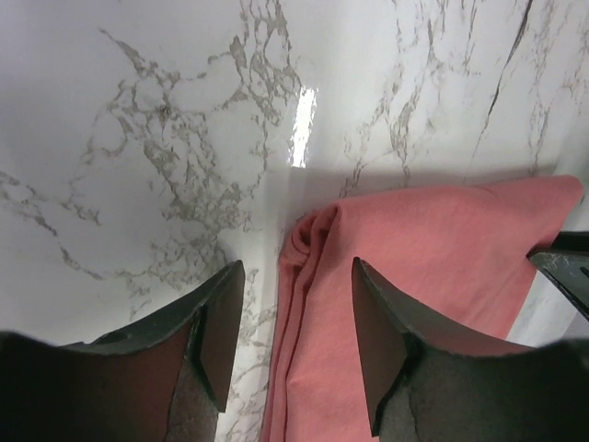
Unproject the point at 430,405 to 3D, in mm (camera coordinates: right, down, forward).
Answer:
(23, 32, 62)

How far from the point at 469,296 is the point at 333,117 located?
170 millimetres

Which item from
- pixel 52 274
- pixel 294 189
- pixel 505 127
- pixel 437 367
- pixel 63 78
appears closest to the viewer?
pixel 437 367

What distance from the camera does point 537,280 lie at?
1.348 ft

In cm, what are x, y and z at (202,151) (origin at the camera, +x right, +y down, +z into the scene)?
(-3.3, -2.4, 12.3)

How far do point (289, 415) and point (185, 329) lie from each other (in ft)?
0.465

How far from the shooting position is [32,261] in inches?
4.28

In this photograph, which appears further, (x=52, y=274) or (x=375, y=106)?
(x=375, y=106)

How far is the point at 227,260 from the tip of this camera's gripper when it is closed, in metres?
0.028

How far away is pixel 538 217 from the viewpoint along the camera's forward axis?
0.248 metres

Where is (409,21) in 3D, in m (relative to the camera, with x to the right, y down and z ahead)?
(0.046, -0.083, 0.148)

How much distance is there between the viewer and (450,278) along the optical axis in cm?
22.0

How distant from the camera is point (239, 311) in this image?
0.449ft

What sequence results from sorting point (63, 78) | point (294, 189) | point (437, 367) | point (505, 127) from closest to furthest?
point (437, 367)
point (63, 78)
point (294, 189)
point (505, 127)

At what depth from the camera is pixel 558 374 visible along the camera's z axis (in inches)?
1.40

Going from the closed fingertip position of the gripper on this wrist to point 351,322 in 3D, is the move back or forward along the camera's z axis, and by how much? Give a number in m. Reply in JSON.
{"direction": "forward", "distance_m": 0.033}

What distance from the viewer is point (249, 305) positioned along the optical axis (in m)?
0.169

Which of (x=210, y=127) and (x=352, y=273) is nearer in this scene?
(x=210, y=127)

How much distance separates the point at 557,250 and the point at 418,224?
0.185 meters

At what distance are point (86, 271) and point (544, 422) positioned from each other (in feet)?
0.415

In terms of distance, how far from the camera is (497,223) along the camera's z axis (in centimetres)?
22.1

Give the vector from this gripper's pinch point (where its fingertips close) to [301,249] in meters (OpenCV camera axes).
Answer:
(0.002, -0.007, 0.006)

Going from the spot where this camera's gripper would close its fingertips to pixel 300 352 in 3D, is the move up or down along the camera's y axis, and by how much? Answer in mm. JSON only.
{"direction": "down", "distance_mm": 45}

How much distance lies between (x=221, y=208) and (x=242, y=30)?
0.061 meters

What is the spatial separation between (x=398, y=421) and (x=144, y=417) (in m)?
0.053

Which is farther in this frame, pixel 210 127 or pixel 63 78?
pixel 210 127

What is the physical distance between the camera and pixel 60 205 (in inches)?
4.18
